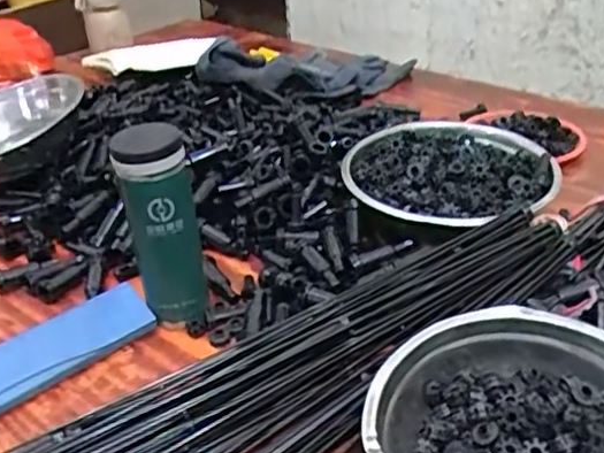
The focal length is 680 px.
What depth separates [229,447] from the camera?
49.2 centimetres

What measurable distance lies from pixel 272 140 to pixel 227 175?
2.81 inches

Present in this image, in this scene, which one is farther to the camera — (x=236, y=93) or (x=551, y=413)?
(x=236, y=93)

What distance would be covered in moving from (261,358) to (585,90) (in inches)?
62.27

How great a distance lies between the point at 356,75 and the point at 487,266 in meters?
0.568

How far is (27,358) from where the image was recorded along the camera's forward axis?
1.930 ft

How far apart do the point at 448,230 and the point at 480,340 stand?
14.4cm

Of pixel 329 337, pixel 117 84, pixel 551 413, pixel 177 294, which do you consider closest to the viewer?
pixel 551 413

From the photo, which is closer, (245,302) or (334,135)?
(245,302)

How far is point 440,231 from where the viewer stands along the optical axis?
0.651m

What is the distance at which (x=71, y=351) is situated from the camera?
60.5 cm

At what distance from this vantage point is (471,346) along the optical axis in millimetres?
533

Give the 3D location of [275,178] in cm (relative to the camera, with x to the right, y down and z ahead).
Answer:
(-2.9, -5.2, 74.7)

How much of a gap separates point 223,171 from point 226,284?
6.40 inches

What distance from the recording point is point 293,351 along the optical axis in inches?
21.25

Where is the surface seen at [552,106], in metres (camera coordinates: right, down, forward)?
(0.375, -0.180, 1.033)

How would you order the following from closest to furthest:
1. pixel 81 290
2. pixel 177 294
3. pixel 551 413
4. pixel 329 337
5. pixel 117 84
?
pixel 551 413
pixel 329 337
pixel 177 294
pixel 81 290
pixel 117 84

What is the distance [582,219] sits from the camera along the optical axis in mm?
723

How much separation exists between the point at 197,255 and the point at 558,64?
60.34 inches

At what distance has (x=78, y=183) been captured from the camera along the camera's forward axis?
0.825 m

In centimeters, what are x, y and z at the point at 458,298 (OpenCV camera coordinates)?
(13.4, 6.2, 58.9)

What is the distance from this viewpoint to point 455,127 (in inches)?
32.74

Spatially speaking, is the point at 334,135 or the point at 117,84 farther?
the point at 117,84
